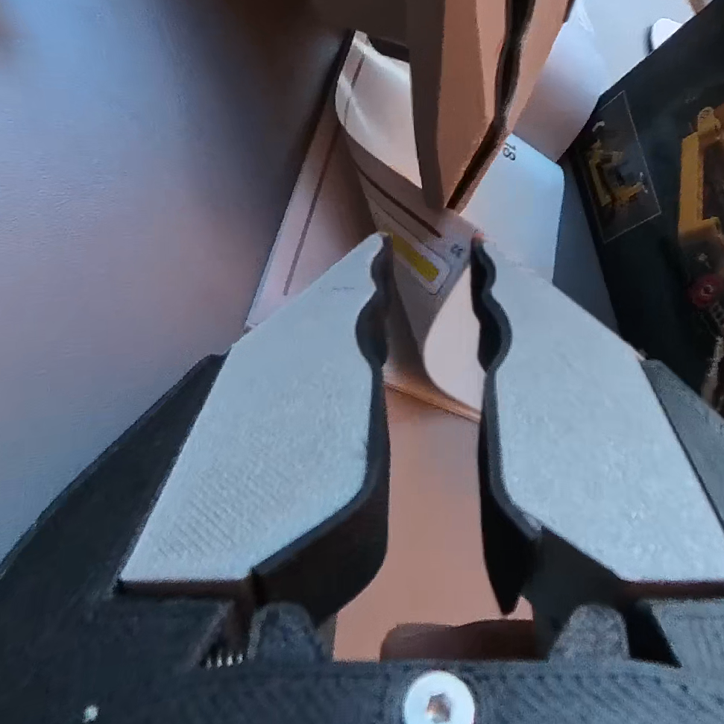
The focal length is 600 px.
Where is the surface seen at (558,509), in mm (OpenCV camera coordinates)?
(24, 17, 71)

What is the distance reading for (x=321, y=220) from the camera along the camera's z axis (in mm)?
184

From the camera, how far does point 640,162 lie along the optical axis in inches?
8.44

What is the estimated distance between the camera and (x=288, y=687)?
0.056 m

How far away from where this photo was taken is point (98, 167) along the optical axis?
15.7 centimetres

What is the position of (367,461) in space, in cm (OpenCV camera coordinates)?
(0.2, 1.2, 8.0)

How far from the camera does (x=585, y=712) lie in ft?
0.168

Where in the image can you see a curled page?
(444,357)

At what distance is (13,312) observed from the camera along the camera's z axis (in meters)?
0.143

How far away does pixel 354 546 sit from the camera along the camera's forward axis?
74 mm

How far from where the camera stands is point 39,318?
0.145m
